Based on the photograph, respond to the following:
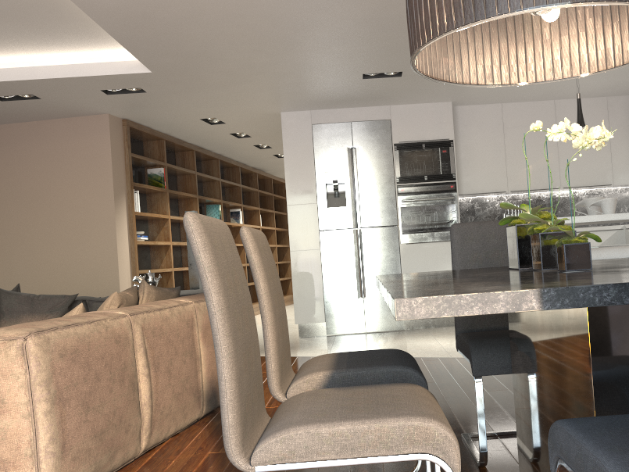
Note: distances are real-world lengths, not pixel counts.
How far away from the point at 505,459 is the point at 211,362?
6.04ft

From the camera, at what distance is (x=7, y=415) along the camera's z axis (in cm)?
247

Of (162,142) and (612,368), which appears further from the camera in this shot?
(162,142)

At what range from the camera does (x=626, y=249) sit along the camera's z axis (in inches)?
145

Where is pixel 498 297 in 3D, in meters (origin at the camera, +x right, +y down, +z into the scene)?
(0.33, 0.11, 1.20)

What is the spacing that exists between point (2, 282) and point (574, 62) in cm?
690

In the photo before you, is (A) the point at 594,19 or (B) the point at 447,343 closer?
(A) the point at 594,19

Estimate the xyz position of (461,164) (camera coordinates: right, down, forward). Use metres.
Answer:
(1.69, -0.82, 7.78)

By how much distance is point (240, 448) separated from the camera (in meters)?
1.49

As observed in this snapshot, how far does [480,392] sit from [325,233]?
515 cm

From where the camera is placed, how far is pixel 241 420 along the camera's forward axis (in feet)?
4.98

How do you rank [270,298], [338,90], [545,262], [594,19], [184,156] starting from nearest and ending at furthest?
[594,19] → [545,262] → [270,298] → [338,90] → [184,156]

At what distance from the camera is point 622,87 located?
23.8 ft

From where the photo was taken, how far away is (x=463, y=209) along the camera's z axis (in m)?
8.10

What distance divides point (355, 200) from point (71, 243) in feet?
9.91

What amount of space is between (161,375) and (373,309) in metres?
4.46

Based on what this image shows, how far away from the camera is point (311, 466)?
1465 millimetres

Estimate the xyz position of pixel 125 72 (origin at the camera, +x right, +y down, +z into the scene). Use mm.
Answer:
(-1564, -1365, 5936)

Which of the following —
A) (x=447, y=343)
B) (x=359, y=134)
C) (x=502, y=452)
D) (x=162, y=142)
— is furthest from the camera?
(x=162, y=142)

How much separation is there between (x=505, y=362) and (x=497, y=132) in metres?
5.68

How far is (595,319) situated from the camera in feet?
5.03

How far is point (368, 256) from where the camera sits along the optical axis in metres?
7.57

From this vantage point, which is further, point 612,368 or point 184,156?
point 184,156
